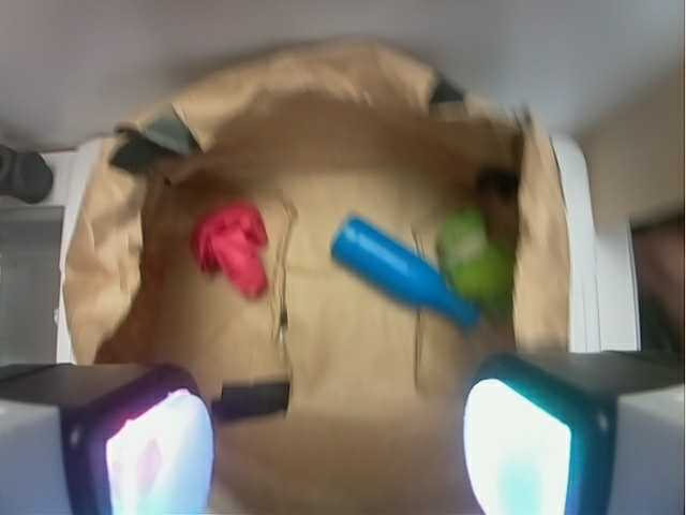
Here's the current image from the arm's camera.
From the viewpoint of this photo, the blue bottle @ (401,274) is 25.4 cm away.
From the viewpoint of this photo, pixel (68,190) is 29.8 cm away.
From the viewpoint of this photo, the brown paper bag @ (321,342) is 26.5 cm away.
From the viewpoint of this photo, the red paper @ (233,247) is 23.6 cm away.
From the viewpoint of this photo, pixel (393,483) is 24.2 cm away.
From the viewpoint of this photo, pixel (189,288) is 27.3 cm away.
